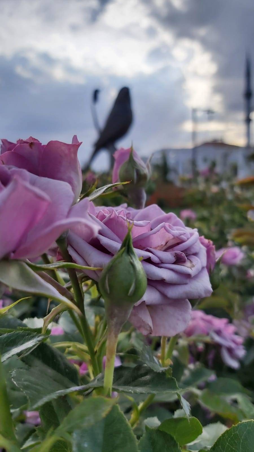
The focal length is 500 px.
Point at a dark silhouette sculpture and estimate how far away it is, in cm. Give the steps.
Position in the image: (113, 123)
Endpoints: (85, 170), (126, 87)
Size in pixels = sqrt((126 - 85)^2 + (170 - 87)^2) = 93 px
Physical size ≈ 30.6 cm
Distance = focal length * physical size / size in pixels = 500 * 30.6 / 93 = 164.5 cm
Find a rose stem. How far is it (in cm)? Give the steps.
Position in the image: (79, 305)
Endpoints: (60, 238), (97, 374)
Size in pixels = sqrt((97 - 60)^2 + (374 - 238)^2) = 141 px
Physical size ≈ 7.0 cm
Distance = focal length * physical size / size in pixels = 500 * 7.0 / 141 = 24.8 cm
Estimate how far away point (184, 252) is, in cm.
26.4
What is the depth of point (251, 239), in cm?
88.7
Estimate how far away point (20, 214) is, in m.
0.19
